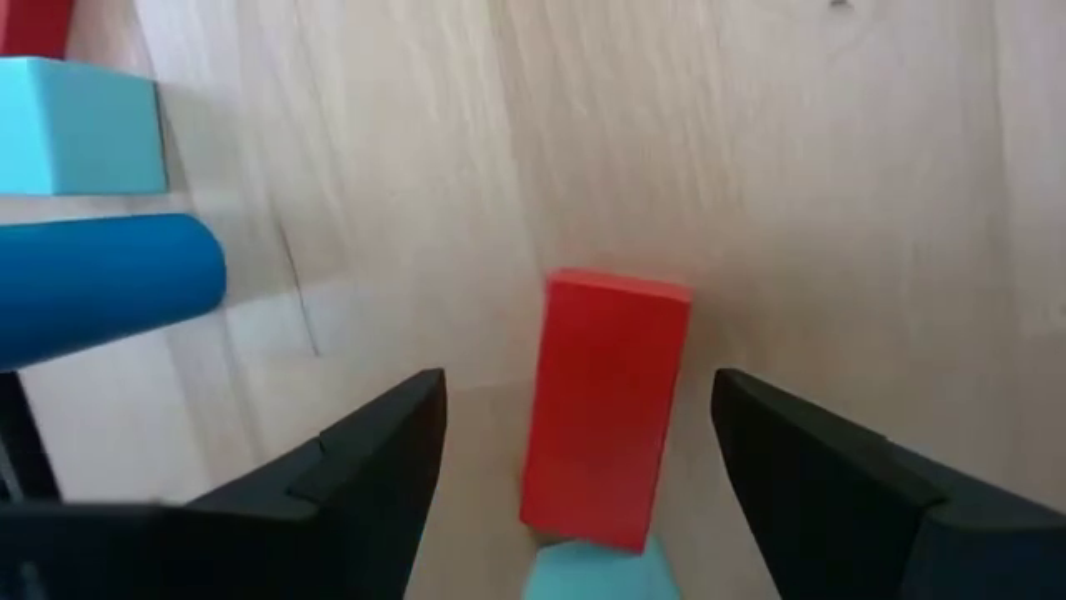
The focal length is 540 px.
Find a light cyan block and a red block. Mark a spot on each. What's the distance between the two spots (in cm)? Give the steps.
Light cyan block: at (593, 574), depth ≈ 12.9 cm
Red block: at (603, 409), depth ≈ 11.6 cm
Offset across the image ≈ 4.3 cm
Depth offset = 12.9 - 11.6 = 1.3 cm
Total distance = sqrt(offset across the image^2 + depth offset^2) = sqrt(4.3^2 + 1.3^2) = 4.5 cm
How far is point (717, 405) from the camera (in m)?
0.102
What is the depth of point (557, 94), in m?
0.119
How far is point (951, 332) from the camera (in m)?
0.110
